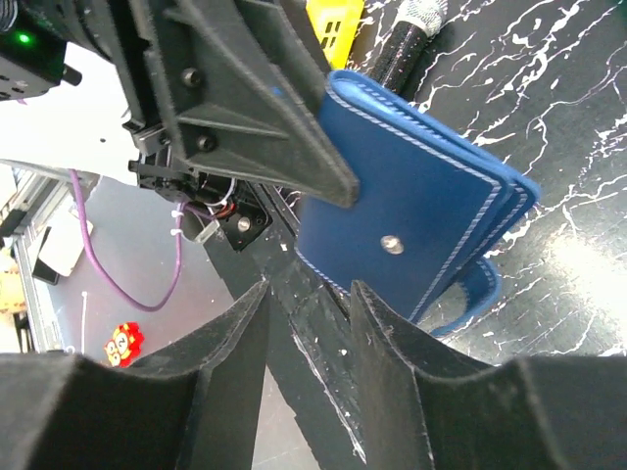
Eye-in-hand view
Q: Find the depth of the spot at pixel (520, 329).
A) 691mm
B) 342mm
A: B
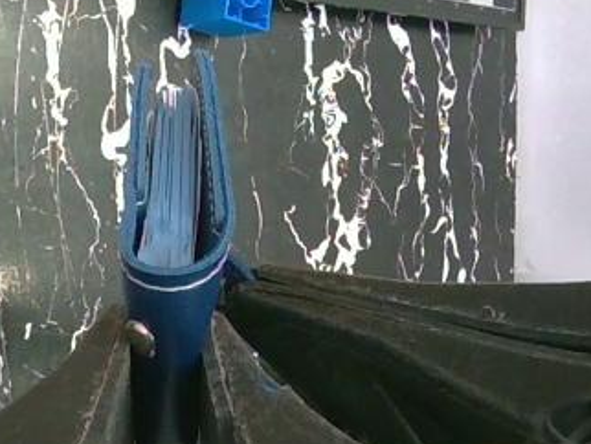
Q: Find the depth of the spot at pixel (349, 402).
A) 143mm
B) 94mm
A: A
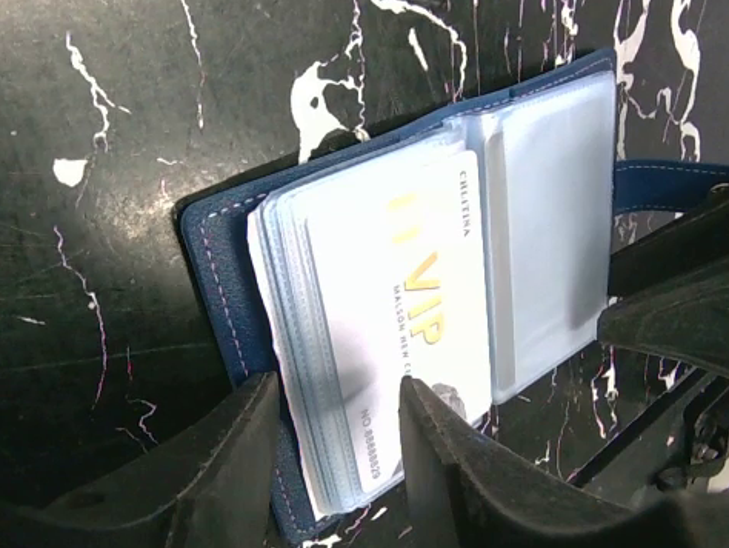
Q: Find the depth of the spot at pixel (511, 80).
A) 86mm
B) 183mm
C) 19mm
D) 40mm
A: B
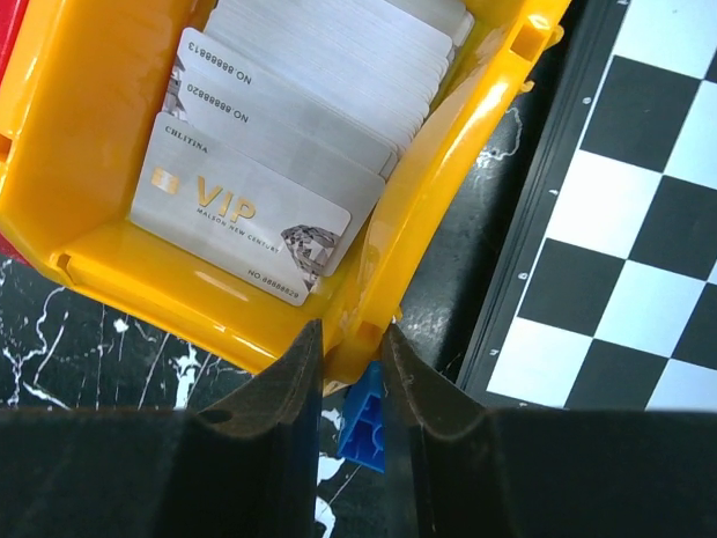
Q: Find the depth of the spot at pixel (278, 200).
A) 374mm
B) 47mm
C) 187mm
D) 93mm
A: C
